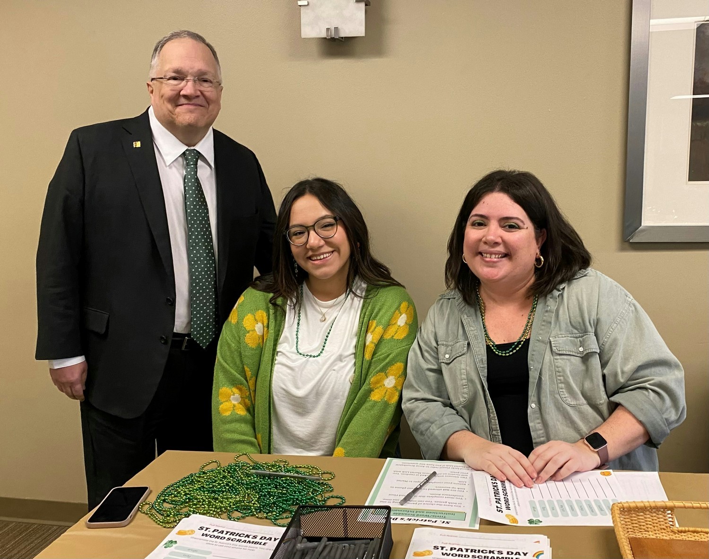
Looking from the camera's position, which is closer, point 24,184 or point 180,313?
point 180,313

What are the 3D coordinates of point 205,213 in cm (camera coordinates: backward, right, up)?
(-213, -49, 22)

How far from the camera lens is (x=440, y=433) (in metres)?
1.67

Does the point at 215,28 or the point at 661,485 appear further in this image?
the point at 215,28

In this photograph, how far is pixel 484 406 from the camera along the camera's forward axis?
1745 mm

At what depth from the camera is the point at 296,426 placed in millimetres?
1938

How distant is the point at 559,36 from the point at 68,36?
1.90m

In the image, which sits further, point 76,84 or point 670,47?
point 76,84

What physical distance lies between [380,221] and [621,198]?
89 cm

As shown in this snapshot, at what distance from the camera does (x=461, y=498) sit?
1307mm

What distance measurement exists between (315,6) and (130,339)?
4.46 feet

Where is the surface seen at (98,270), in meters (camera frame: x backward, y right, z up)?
(-2.08, -0.83, 0.03)

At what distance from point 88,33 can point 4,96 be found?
45 cm

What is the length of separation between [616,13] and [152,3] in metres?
1.74

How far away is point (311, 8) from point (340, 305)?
44.5 inches

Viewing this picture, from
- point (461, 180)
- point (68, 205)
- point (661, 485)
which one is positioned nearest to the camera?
point (661, 485)

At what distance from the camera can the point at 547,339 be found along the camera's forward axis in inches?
67.8

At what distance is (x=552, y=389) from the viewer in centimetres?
170

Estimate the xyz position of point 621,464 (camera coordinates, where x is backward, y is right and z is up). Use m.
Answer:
(-1.69, 0.70, -0.49)

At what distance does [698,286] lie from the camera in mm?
2295

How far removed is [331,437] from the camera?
6.33 feet

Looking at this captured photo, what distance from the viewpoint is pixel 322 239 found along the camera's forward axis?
198 centimetres

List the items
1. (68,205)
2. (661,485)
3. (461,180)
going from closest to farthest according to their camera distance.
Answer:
1. (661,485)
2. (68,205)
3. (461,180)
